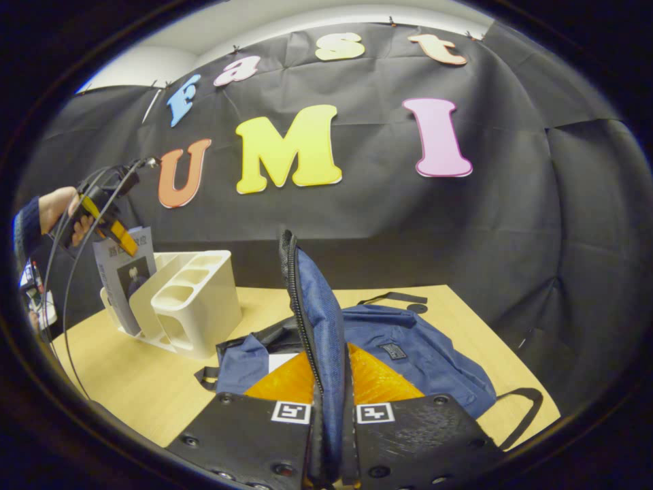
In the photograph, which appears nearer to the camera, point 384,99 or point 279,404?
point 279,404

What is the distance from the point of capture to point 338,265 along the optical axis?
0.642 m

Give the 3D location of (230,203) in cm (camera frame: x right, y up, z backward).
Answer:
(-32.2, 16.7, -70.0)

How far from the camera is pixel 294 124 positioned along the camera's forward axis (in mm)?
608

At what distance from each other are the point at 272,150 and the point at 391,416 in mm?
742

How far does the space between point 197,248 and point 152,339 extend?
0.456 meters

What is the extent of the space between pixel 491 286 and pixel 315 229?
1.860 feet

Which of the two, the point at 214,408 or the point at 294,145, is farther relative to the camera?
the point at 294,145

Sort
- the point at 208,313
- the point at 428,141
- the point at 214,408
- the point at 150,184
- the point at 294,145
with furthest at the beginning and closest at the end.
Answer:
the point at 150,184 > the point at 294,145 > the point at 428,141 > the point at 208,313 > the point at 214,408

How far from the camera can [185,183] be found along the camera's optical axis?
0.743 meters

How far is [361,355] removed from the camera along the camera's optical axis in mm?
116

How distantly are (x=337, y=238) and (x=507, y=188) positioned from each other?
0.534 metres

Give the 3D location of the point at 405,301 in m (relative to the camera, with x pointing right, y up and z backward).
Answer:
(0.208, -0.166, -0.545)

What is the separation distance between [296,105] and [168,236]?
2.471 ft

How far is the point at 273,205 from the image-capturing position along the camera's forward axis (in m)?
0.660

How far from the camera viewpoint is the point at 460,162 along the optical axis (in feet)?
1.566

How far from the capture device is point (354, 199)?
0.591 m

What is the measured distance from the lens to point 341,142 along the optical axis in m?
0.581

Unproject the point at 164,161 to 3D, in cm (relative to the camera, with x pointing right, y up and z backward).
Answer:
(-73.9, 45.8, -75.8)

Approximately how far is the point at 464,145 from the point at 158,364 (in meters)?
0.941

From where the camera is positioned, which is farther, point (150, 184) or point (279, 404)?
point (150, 184)

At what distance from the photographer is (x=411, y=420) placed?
0.048 m

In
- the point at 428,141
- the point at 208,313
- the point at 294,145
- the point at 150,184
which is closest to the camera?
the point at 208,313
